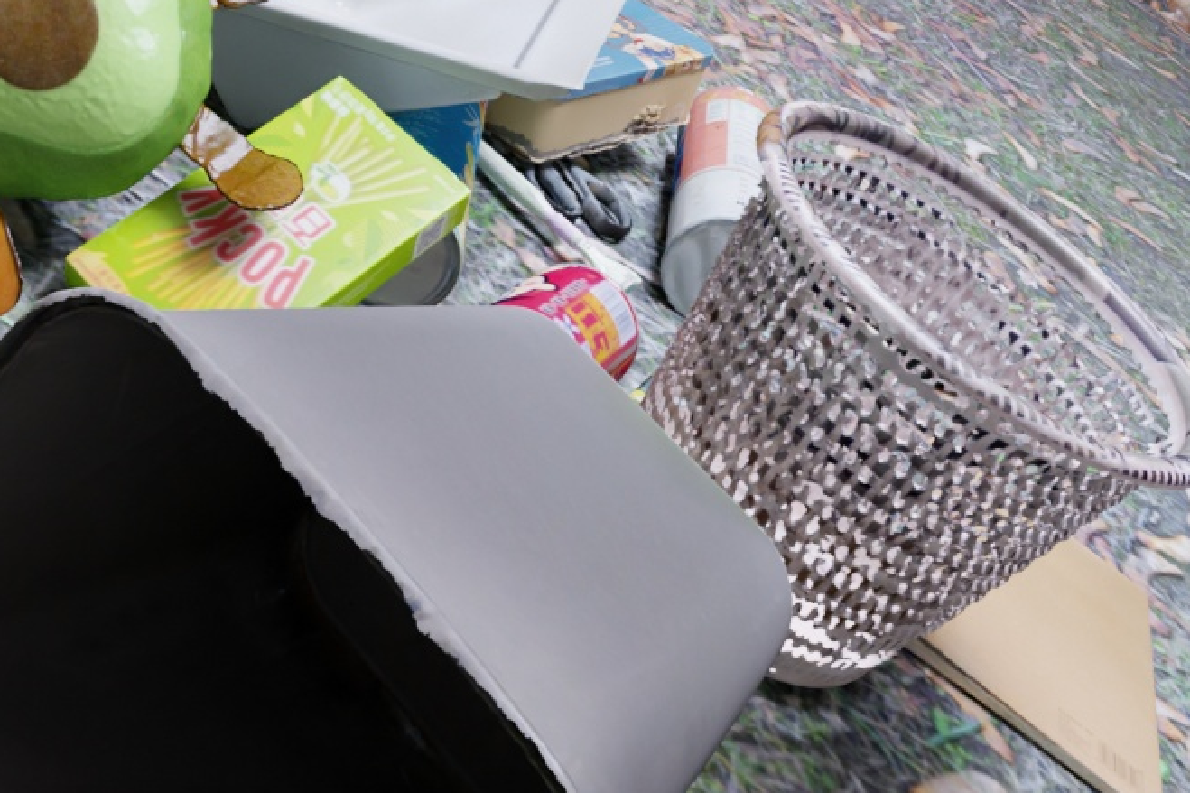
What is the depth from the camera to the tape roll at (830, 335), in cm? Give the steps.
Opposite edges: (775, 352), (905, 352)
Real span across the line of sight ≈ 7.9 cm
Apparent span = 905 - 775 = 130 px
Focal length ≈ 1660 px
Depth = focal length · real span / apparent span = 1660 · 7.9 / 130 = 100.9 cm
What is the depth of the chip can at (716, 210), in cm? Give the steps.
Opposite edges: (726, 86), (686, 314)
Real span across the line of sight ≈ 14.4 cm
Apparent span = √((726 - 686)² + (314 - 86)²) = 231 px
Depth = focal length · real span / apparent span = 1660 · 14.4 / 231 = 103.5 cm
